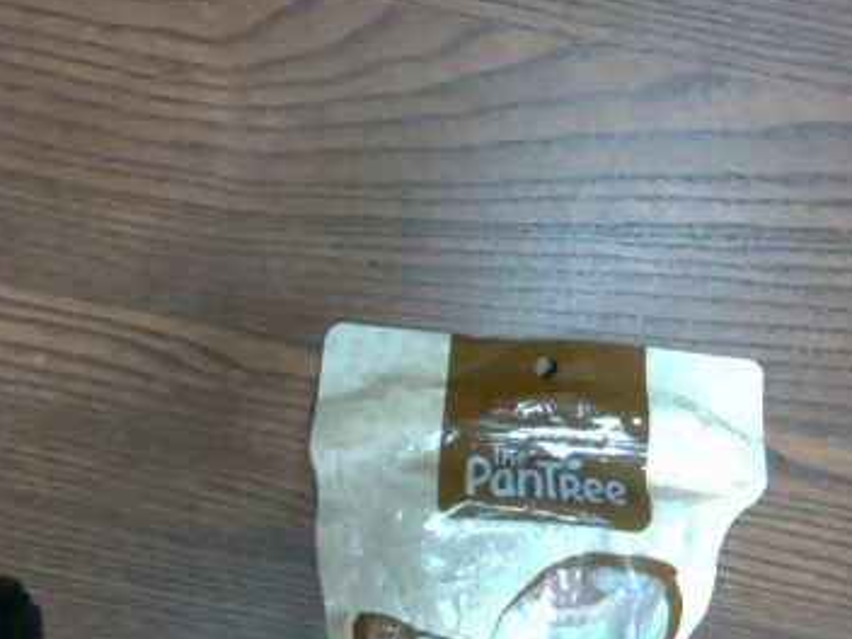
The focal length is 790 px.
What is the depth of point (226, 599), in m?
0.28
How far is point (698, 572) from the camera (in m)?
0.27
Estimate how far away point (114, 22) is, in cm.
26.8
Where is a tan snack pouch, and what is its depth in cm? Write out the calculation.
Pixel: (540, 465)
Edge pixels: (318, 551), (717, 551)
Span in the image = 717 − 318 = 399 px
Real span ≈ 13.9 cm
Depth = focal length × real span ÷ span in the image = 790 × 13.9 ÷ 399 = 27.5 cm
